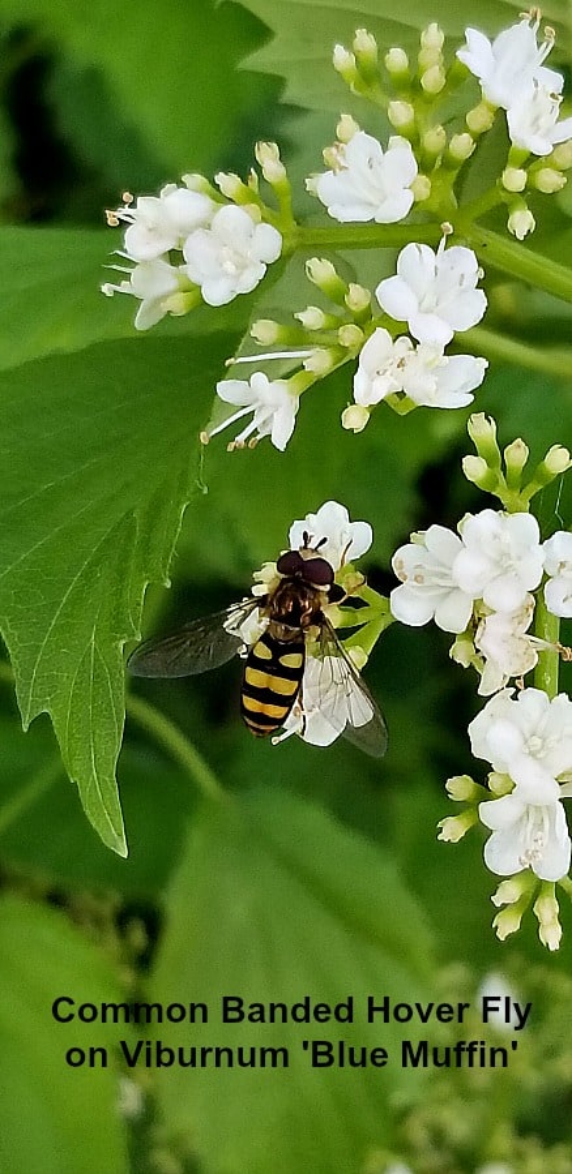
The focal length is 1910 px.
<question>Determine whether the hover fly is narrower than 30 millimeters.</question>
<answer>yes</answer>
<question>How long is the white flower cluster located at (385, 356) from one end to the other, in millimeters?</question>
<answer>Judging from the image, the white flower cluster located at (385, 356) is about 17 millimeters long.</answer>
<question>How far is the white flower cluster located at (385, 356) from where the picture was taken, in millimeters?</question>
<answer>The distance from the camera to the white flower cluster located at (385, 356) is 108 millimeters.</answer>
